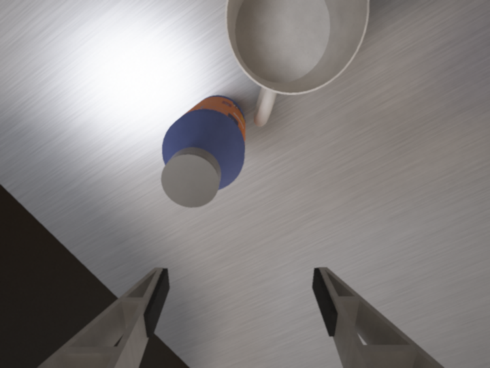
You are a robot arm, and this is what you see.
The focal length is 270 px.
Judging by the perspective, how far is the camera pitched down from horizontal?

66 deg

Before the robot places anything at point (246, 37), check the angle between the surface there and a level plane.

0 deg

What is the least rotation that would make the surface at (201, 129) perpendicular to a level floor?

26 deg

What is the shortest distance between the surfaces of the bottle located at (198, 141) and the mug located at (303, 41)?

9 millimetres

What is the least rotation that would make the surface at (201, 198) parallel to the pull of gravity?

90 deg

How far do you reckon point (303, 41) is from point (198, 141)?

165 millimetres

